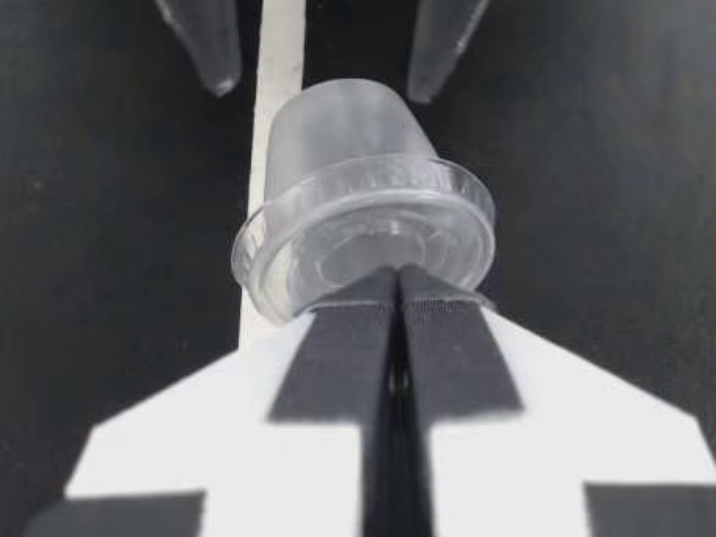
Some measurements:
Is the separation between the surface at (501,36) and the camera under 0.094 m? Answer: No.
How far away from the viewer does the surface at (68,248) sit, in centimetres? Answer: 19.7 cm.
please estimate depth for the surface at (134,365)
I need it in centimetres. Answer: 19.3 cm.
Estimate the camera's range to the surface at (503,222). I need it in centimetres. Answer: 20.1 cm.
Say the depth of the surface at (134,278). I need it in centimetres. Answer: 19.6 cm.
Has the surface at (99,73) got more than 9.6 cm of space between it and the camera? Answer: Yes.
